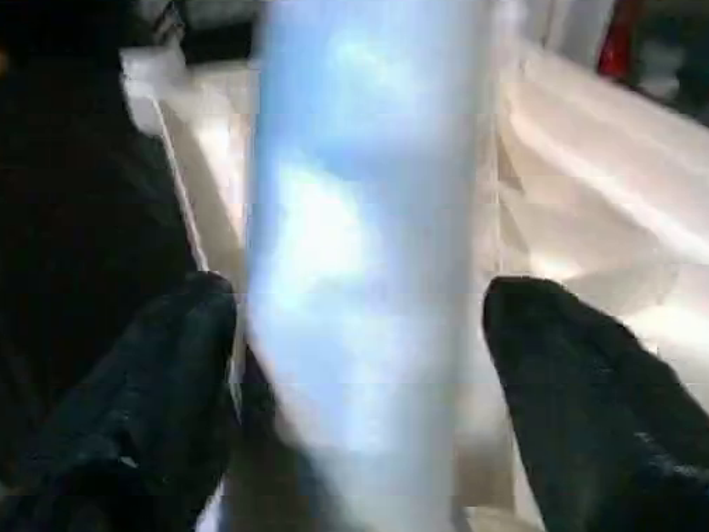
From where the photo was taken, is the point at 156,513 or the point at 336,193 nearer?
the point at 156,513

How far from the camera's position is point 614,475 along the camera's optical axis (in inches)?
2.71

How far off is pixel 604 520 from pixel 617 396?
0.015 meters

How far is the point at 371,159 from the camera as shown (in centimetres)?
9.3

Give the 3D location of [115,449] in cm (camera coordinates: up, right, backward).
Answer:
(-2.1, -2.7, -6.2)

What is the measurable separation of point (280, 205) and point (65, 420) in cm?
4.8

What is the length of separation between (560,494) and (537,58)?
432mm

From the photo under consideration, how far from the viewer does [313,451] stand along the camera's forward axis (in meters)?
0.089

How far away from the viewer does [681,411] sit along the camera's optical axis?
0.069m

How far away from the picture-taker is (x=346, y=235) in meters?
0.093

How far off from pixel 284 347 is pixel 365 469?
2.4cm

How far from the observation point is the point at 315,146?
3.71 inches

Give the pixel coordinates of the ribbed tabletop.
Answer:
(629, 236)

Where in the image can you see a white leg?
[362,236]

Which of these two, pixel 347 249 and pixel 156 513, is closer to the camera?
pixel 156 513

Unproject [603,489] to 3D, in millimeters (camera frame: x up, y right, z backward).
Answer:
(-27, 30, -70)

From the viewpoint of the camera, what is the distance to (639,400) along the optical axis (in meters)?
0.071

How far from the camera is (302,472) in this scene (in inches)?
3.50
